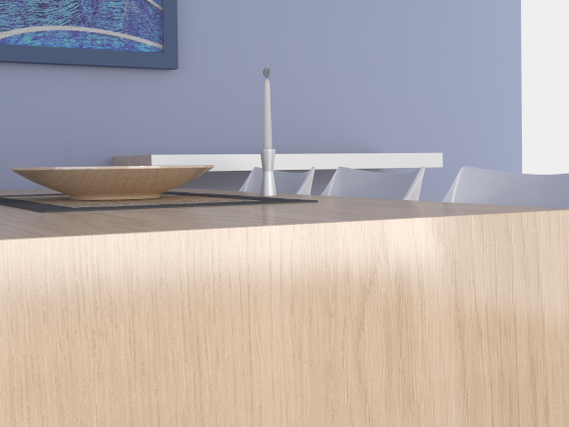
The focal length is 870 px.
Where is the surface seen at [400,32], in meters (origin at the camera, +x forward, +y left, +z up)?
(4.12, -0.56, 0.86)

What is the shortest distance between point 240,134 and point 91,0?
0.83 meters

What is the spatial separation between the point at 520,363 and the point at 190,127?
2.42 meters

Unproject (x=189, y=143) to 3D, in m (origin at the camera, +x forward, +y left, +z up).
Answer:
(3.65, 0.40, 0.29)

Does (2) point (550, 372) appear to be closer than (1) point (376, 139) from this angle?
Yes

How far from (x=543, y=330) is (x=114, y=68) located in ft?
7.99

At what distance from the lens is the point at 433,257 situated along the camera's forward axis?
1.35 m

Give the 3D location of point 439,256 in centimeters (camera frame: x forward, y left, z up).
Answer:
(136, -24, -7)

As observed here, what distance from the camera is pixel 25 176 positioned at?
2081mm

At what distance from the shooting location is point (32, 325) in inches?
42.3

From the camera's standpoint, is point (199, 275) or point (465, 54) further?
point (465, 54)

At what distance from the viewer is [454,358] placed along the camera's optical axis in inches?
54.4

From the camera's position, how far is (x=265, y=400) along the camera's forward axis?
123 centimetres

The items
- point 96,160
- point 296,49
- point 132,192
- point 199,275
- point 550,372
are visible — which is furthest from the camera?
point 296,49

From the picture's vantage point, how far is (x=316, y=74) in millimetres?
3918

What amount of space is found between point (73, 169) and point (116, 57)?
1553mm

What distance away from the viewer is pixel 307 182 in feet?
9.13

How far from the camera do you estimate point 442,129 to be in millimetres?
4263

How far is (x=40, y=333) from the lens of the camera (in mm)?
1080

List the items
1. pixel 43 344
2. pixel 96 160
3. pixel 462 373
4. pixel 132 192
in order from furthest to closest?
pixel 96 160
pixel 132 192
pixel 462 373
pixel 43 344

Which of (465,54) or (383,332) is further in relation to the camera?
(465,54)

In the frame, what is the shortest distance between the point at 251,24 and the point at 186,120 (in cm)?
52

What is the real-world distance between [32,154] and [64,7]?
57 centimetres
